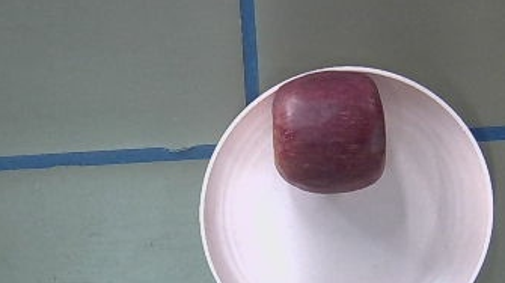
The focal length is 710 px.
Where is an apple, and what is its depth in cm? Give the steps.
Pixel: (326, 113)
Opposite edges: (326, 71), (331, 193)
Size in pixels = √((331 - 326)² + (193 - 71)²) = 122 px
True size ≈ 7.3 cm
Distance = focal length · true size / size in pixels = 710 · 7.3 / 122 = 42.5 cm
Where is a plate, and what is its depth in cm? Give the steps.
Pixel: (345, 276)
Opposite edges: (208, 264), (483, 161)
Size in pixels = √((483 - 208)² + (264 - 161)²) = 294 px
True size ≈ 19.6 cm
Distance = focal length · true size / size in pixels = 710 · 19.6 / 294 = 47.3 cm
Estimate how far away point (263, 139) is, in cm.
47.8
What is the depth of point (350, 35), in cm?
47.5
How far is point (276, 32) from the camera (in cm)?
47.5
